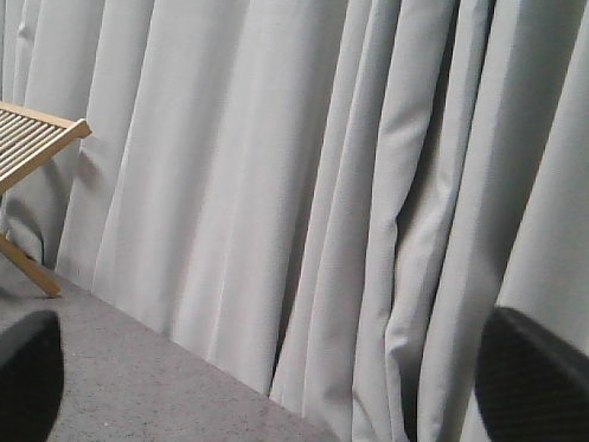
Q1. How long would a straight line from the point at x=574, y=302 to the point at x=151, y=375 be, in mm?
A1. approximately 468mm

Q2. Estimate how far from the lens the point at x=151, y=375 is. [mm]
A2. approximately 704mm

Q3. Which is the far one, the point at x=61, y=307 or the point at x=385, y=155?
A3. the point at x=61, y=307

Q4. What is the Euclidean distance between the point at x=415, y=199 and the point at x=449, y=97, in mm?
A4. approximately 105mm

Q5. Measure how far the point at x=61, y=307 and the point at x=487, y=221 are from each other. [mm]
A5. approximately 617mm

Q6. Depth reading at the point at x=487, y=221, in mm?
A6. approximately 536mm

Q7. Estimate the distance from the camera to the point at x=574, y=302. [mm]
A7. approximately 516mm

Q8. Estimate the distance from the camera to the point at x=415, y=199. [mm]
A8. approximately 586mm

